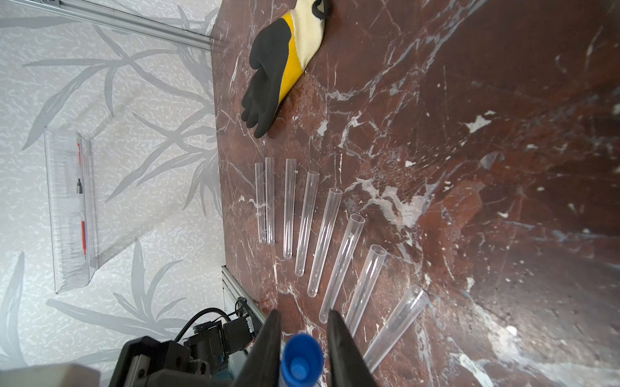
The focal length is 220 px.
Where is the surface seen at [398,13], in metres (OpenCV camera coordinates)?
(0.077, -0.136, 0.175)

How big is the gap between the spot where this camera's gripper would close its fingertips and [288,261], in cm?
27.7

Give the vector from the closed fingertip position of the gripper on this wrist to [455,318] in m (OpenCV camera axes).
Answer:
(0.111, 0.033, 0.063)

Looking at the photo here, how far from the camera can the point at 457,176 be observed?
0.492 feet

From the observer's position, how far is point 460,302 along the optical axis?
0.15 meters

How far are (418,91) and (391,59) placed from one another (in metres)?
0.04

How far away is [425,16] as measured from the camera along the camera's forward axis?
0.16 m

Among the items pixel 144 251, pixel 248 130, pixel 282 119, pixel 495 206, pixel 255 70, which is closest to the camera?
pixel 495 206

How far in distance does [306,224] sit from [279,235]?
0.09 metres

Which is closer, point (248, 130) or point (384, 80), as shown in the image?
point (384, 80)

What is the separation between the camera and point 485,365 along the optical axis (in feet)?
0.48

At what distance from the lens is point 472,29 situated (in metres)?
0.14

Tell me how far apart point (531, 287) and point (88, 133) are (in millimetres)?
874

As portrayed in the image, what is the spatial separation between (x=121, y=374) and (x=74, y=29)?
32.05 inches

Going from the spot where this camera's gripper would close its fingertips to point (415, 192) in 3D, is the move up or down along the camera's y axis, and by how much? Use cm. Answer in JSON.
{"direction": "up", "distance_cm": 5.2}

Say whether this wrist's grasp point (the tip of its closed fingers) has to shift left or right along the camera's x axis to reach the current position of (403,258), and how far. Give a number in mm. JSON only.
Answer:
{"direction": "right", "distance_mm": 87}

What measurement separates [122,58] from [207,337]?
0.73 m

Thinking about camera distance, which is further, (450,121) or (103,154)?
(103,154)

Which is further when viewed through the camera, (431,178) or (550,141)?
(431,178)

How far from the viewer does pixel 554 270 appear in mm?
116

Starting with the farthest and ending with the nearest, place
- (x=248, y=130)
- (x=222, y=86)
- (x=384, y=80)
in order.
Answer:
(x=222, y=86) > (x=248, y=130) > (x=384, y=80)

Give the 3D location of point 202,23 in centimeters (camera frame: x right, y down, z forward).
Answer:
(-29.7, -47.6, 65.0)

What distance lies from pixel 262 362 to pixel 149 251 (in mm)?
779

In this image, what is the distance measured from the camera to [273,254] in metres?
0.42

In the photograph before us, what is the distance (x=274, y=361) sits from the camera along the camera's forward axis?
7.2 cm

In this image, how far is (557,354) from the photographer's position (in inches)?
4.63

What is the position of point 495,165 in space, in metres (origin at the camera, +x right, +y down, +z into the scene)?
(0.118, -0.017, 0.133)
